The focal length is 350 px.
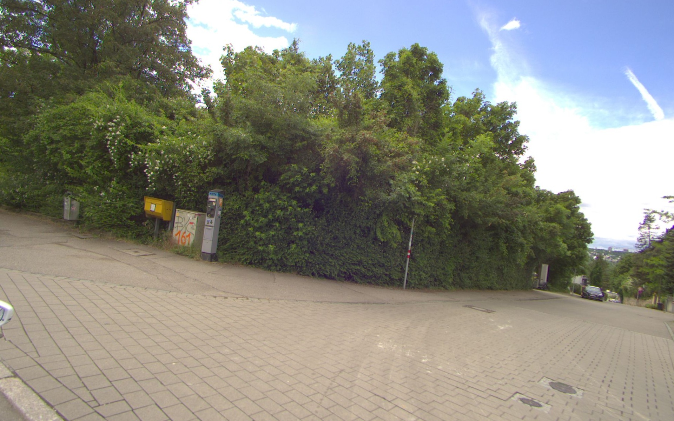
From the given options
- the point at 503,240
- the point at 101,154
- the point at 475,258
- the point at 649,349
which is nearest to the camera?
the point at 649,349

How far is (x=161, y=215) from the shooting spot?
10.1m

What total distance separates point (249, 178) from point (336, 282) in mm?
3776

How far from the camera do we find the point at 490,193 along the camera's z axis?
14216mm

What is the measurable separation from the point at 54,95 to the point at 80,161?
4788mm

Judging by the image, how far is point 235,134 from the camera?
8.04 meters

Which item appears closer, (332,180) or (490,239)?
(332,180)

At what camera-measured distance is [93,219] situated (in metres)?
10.5

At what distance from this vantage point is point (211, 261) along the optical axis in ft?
29.7

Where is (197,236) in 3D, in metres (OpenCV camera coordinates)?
(-3.98, 0.44, 9.75)

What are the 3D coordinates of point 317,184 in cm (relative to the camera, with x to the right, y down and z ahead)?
(-57, -95, 952)

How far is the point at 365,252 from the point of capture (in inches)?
426

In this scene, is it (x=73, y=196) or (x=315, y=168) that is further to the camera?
(x=73, y=196)

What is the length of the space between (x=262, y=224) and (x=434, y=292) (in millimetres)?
7307

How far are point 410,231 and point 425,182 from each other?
1777mm

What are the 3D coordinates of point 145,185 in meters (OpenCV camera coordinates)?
(-5.96, -1.02, 10.71)

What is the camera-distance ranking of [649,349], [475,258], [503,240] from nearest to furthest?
[649,349]
[475,258]
[503,240]

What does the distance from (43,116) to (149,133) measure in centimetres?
496

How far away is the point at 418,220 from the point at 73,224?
11.5m

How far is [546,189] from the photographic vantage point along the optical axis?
29519 mm

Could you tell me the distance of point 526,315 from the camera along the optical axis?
11107 mm

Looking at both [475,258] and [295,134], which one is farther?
[475,258]

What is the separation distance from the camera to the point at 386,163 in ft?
31.3
